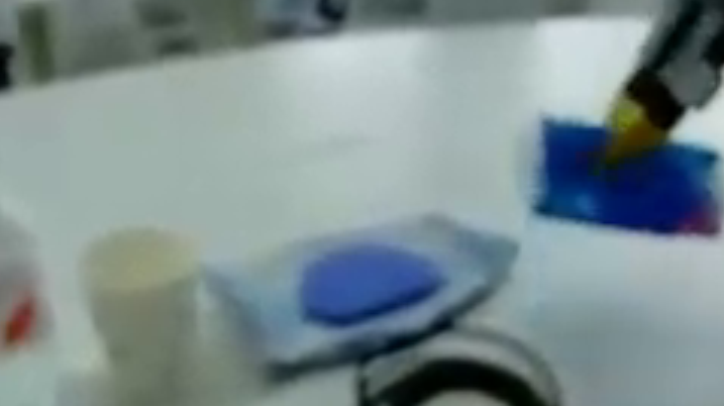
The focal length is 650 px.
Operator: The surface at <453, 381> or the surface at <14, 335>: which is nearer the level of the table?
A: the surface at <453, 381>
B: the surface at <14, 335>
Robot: A
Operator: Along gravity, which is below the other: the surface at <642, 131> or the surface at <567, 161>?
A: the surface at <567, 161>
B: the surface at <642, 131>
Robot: A
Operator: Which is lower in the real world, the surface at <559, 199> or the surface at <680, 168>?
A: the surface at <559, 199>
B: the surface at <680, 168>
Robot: A
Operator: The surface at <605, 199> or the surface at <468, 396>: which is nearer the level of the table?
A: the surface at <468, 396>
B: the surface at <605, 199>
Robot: A
